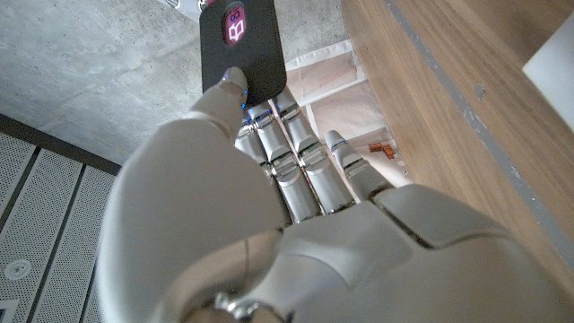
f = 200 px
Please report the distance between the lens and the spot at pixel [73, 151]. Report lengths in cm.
112.8

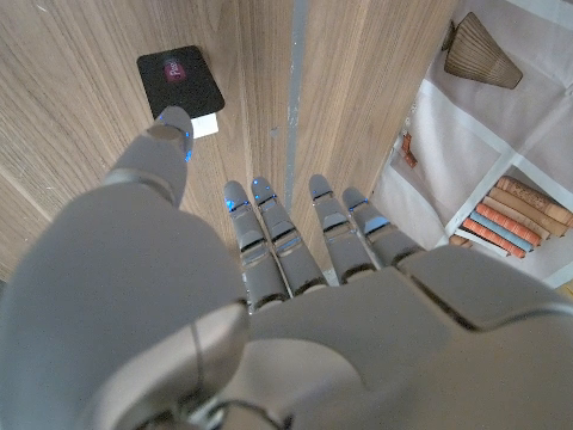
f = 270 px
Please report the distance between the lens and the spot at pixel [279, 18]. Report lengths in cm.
30.3

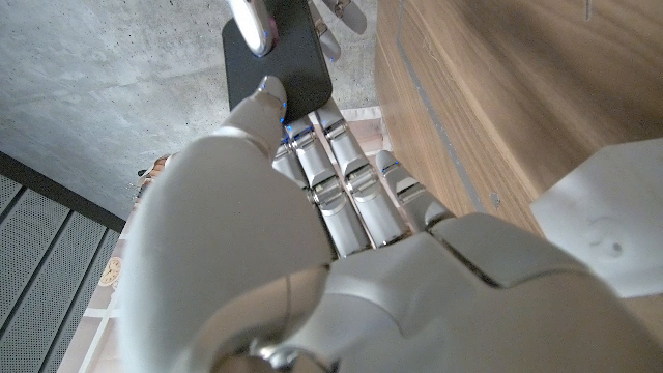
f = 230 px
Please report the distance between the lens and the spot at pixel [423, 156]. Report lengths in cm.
45.3

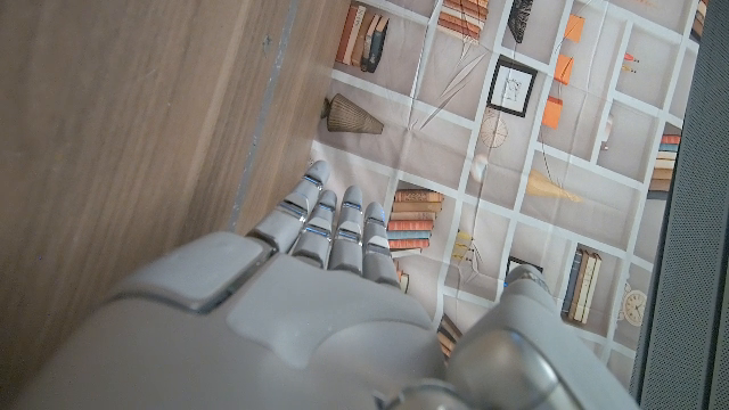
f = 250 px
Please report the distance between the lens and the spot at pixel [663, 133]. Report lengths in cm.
61.5

